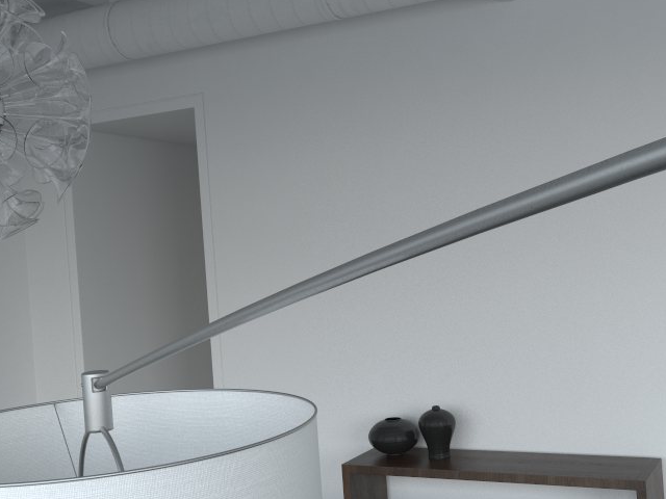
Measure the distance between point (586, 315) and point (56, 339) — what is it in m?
3.23

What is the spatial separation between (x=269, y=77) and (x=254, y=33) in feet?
1.17

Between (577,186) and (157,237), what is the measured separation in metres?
6.06

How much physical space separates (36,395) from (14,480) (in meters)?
4.95

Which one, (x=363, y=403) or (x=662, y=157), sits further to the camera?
(x=363, y=403)

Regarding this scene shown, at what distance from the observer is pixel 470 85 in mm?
4325

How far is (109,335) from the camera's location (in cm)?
579

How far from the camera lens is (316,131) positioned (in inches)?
187

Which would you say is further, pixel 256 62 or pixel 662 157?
pixel 256 62

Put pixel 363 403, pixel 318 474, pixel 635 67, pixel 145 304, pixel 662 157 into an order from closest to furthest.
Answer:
1. pixel 662 157
2. pixel 318 474
3. pixel 635 67
4. pixel 363 403
5. pixel 145 304

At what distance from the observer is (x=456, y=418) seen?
174 inches

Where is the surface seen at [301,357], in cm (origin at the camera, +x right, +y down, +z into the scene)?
(-16, 56, 483)

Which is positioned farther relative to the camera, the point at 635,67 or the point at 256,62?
the point at 256,62

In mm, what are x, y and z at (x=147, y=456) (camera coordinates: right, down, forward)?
(-227, 254, 1136)

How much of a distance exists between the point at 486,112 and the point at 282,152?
113cm

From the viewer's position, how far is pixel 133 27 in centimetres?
473

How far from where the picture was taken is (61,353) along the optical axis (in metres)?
5.65

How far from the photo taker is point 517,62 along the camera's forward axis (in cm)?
421

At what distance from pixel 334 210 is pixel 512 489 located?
5.29ft

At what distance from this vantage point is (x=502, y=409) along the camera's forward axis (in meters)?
4.31

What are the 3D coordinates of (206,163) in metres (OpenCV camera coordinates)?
(-0.69, -0.47, 5.08)

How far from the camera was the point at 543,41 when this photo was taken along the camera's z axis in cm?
415

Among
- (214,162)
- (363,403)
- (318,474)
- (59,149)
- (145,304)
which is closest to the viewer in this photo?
(318,474)
